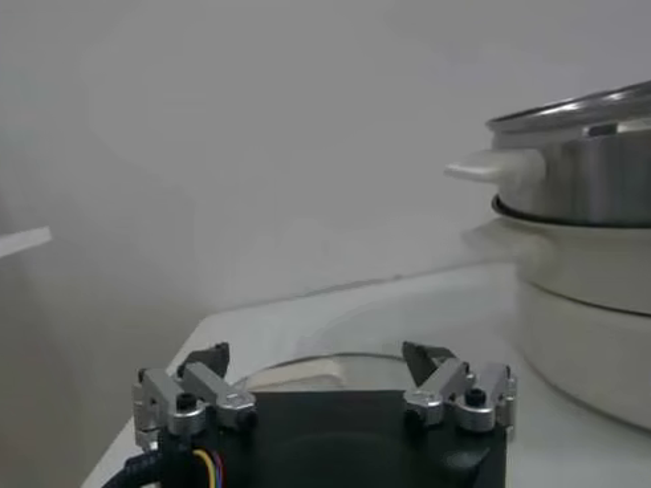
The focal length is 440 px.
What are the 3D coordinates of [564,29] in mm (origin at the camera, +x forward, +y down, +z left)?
(623, -295, -328)

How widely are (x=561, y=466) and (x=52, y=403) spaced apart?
0.848 meters

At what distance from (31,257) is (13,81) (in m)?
0.286

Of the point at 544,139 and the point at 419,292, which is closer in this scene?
the point at 544,139

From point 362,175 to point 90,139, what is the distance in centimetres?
43.1

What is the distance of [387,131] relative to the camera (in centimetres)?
65.8

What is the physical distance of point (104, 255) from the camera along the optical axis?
0.708 m

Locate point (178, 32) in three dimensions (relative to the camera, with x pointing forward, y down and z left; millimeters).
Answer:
(623, -309, 216)

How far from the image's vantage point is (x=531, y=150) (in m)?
0.306

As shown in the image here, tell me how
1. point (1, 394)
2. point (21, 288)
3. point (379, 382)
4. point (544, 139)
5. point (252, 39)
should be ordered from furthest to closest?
point (1, 394), point (21, 288), point (252, 39), point (379, 382), point (544, 139)

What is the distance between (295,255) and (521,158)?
1.460 feet

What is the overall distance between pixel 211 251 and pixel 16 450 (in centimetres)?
59.2

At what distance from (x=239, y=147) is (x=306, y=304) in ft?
0.858

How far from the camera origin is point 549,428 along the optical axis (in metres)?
0.320

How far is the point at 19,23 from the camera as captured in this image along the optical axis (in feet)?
2.034

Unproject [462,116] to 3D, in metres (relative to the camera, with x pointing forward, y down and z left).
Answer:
(0.652, -0.186, -0.198)

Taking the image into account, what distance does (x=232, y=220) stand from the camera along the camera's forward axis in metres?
0.692

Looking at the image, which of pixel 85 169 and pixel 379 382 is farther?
pixel 85 169

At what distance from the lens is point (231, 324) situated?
0.645 m

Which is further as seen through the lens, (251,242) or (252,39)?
(251,242)

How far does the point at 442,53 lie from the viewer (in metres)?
0.631

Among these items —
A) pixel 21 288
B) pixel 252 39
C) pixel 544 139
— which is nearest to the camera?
pixel 544 139

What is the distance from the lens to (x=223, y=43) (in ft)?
2.058
